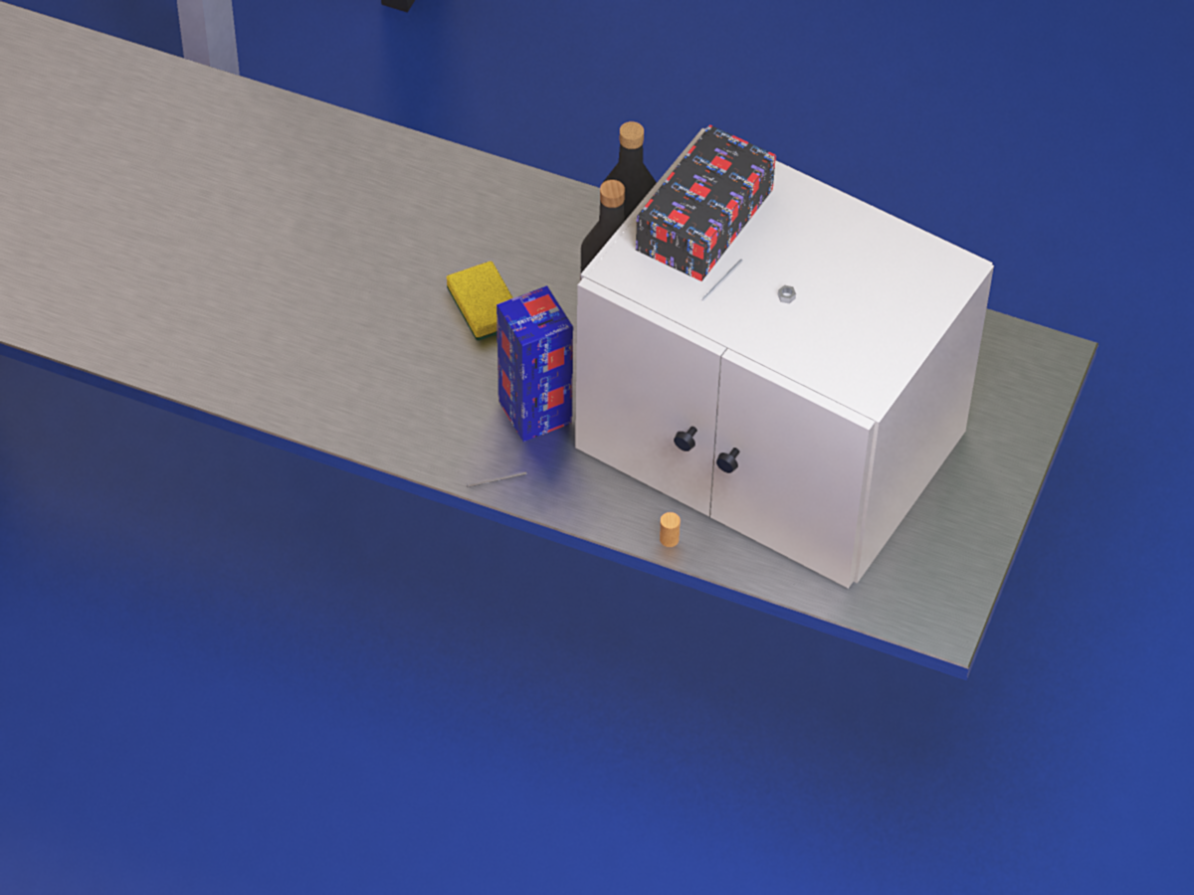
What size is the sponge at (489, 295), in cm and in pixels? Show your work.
Actual size ≈ 7.0 cm
Endpoints: (461, 311), (506, 286)
Size in the image = √((506 − 461)² + (311 − 286)²) = 51 px
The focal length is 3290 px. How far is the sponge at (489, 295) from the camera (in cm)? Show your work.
Depth = focal length × actual size / size in the image = 3290 × 7.0 / 51 = 451.6 cm
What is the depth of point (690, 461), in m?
4.048
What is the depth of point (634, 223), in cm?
397.2
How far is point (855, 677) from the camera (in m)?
4.816
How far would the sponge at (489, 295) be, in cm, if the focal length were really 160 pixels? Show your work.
Depth = focal length × actual size / size in the image = 160 × 7.0 / 51 = 22.0 cm
